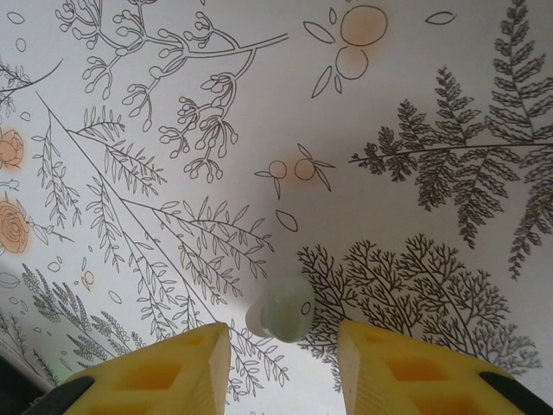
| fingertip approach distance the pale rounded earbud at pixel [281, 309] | 10 millimetres |
